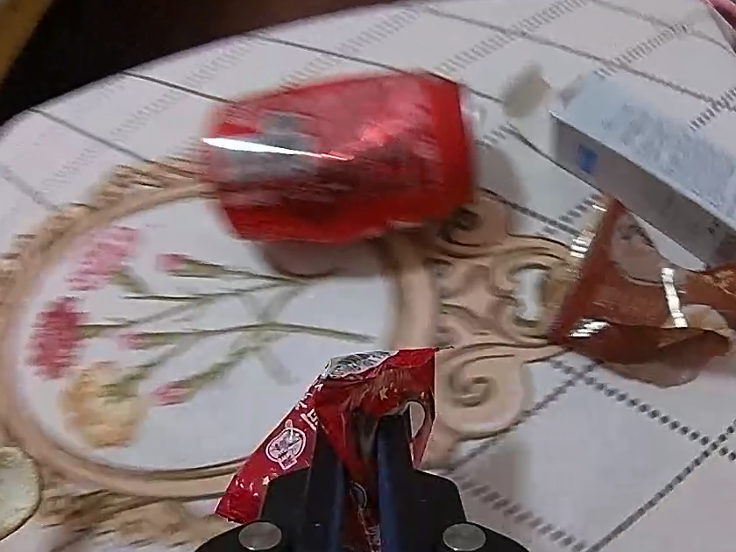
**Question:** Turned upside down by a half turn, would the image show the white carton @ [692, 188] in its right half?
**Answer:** no

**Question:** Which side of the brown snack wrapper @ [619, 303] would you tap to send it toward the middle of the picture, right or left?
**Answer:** right

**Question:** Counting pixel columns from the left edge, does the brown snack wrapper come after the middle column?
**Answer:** yes

